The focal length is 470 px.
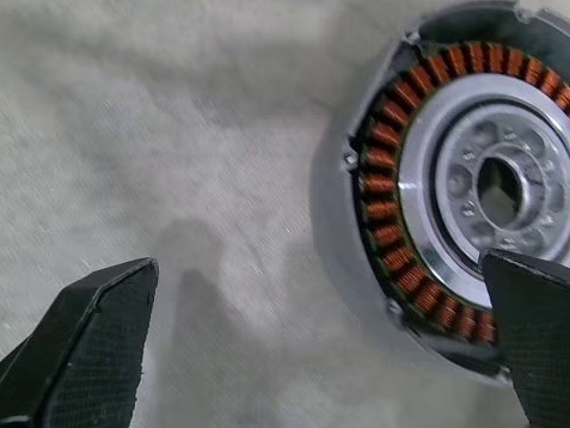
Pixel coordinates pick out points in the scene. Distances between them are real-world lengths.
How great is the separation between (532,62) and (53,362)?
0.499 feet

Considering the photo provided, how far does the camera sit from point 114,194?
11.5cm

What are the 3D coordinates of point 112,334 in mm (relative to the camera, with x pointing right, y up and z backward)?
(-28, -20, -75)

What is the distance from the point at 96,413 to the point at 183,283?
0.165 ft

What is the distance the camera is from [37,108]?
111 millimetres

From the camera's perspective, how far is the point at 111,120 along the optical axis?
0.117 metres

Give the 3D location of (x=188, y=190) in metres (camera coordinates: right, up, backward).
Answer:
(-0.025, 0.006, -0.122)

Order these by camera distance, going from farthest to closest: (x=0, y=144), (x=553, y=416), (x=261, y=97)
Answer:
(x=261, y=97), (x=0, y=144), (x=553, y=416)

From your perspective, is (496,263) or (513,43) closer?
(496,263)

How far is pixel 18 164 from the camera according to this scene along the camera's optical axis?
0.108m

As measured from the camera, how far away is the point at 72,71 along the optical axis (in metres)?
0.115

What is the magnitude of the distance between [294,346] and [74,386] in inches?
2.80

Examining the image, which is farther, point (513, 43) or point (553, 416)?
point (513, 43)

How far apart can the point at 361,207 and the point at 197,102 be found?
0.170 feet

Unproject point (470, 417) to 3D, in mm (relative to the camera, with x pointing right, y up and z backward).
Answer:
(55, -60, -137)

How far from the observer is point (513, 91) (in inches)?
5.45

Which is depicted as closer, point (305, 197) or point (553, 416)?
point (553, 416)

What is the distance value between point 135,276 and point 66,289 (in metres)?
0.015

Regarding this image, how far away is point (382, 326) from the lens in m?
0.126

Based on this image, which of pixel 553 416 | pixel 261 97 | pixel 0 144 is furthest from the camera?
pixel 261 97

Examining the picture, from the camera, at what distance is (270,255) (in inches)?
5.00

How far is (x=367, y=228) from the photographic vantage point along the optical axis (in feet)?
0.412

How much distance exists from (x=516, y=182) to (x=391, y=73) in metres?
0.049
